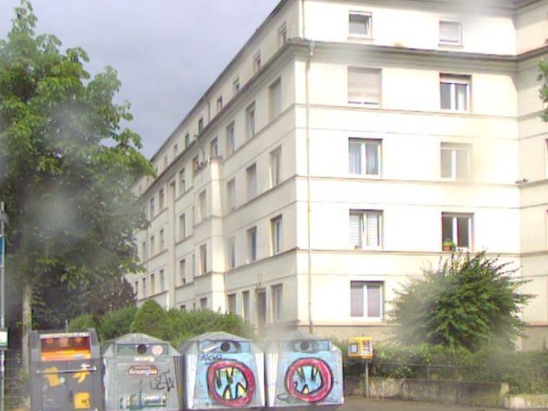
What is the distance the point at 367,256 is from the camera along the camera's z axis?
3514cm

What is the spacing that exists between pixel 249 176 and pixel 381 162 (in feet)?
24.5

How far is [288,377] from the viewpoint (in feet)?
47.8

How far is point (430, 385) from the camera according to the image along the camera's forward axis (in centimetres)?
1805

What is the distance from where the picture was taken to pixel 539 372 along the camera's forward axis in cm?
1802

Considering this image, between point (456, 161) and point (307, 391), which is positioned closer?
point (307, 391)

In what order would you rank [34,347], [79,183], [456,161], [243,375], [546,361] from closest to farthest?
[34,347], [243,375], [79,183], [546,361], [456,161]

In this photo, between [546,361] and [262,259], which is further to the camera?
[262,259]

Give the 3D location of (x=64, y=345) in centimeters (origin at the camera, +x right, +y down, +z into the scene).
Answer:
(-371, 237, 1349)

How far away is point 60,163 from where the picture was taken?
15.1 m

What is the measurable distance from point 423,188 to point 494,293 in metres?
13.9

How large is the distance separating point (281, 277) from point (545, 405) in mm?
19171

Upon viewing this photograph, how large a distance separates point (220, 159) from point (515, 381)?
2932cm

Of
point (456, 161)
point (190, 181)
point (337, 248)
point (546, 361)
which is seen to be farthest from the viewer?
point (190, 181)

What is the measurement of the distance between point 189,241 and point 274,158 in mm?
14502

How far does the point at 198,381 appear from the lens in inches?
553

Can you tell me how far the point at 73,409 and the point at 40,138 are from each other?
5078mm

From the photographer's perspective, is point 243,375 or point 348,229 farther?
point 348,229

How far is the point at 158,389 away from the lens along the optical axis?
1379 cm

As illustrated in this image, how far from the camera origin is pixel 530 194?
123 ft

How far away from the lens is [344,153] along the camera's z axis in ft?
118

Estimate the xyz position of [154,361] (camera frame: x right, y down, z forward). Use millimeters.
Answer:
(-2147, 2670, 13795)

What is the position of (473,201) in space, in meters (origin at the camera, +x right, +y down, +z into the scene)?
(8.74, -0.07, 37.32)
